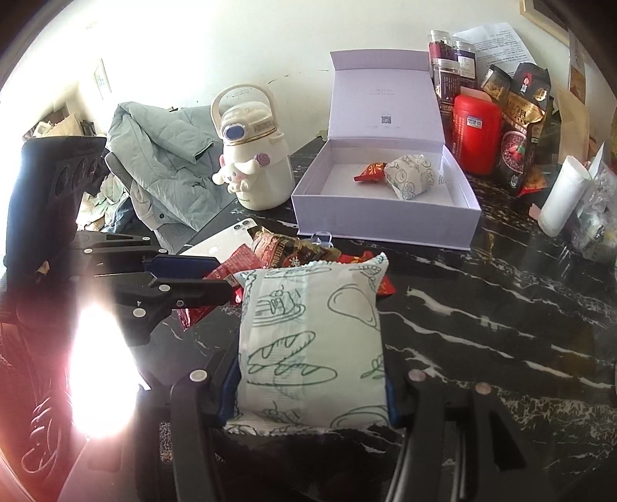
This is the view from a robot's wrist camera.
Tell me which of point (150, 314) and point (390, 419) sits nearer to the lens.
Looks like point (390, 419).
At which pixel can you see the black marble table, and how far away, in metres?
(501, 328), 0.171 m
